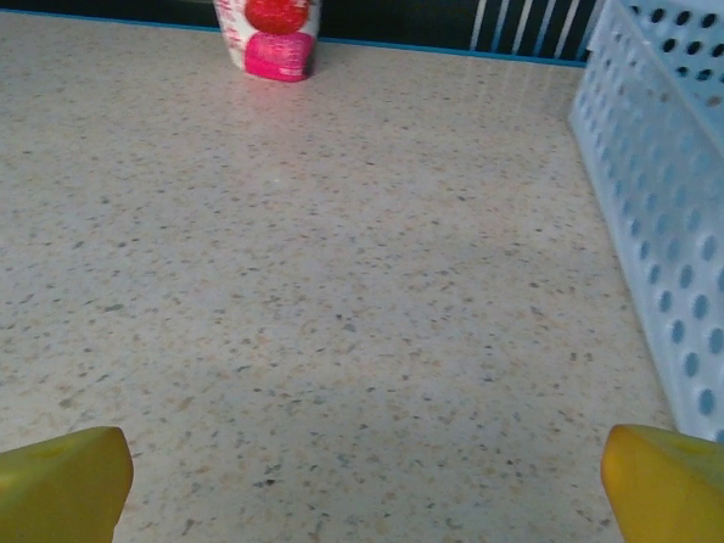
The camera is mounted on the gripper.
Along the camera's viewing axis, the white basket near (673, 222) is 0.190 metres out.
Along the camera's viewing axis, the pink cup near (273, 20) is 0.303 metres out.
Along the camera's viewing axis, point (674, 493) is 0.074 metres out.
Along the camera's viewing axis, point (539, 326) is 0.207 metres out.
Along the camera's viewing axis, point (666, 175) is 0.197 metres out.
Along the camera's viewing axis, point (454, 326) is 0.205 metres out.
